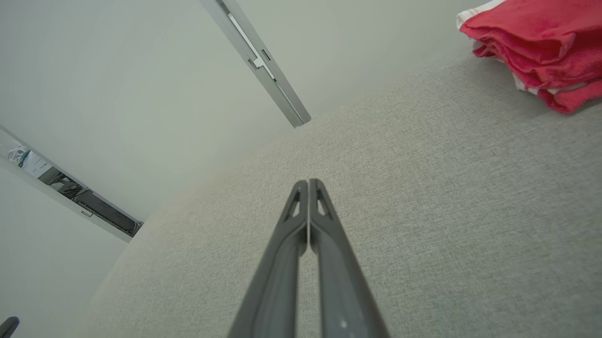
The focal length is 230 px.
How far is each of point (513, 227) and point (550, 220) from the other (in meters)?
0.021

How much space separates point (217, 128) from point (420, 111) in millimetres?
749

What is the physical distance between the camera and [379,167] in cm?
25.1

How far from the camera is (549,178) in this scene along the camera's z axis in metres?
0.156

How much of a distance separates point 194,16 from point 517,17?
0.733 metres

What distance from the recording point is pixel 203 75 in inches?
29.49

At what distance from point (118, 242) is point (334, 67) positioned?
1.097 metres

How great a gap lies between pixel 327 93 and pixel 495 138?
2.002 feet

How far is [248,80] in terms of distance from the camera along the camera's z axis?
0.753 meters

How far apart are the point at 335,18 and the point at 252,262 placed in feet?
2.149

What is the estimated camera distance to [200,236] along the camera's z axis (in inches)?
14.37

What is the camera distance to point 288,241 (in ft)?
0.240

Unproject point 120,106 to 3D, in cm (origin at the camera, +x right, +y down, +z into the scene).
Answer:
(-65.7, -22.4, 83.0)

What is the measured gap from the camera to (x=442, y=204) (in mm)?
186

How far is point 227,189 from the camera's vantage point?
436 mm

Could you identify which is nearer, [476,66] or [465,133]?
[465,133]

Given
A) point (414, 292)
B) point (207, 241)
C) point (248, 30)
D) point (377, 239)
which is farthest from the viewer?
point (248, 30)

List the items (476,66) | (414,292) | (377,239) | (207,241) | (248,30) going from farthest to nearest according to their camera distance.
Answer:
(248,30)
(207,241)
(476,66)
(377,239)
(414,292)

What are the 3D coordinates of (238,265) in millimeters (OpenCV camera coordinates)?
(-72, 115, 270)

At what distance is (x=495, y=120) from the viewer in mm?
212

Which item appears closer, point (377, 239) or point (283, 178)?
point (377, 239)

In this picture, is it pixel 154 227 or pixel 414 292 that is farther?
pixel 154 227

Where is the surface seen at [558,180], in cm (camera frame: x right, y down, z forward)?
(17.9, 0.8, 15.2)
